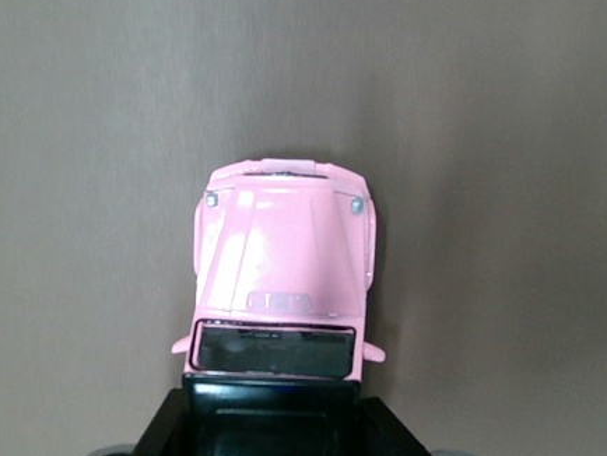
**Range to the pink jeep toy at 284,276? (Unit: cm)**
13.7 centimetres

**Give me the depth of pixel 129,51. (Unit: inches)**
6.5 inches

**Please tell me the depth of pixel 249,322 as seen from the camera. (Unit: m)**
0.134 metres

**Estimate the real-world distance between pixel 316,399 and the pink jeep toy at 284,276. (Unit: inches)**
1.2 inches

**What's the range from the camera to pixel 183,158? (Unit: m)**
0.171 metres

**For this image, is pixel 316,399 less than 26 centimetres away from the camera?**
yes

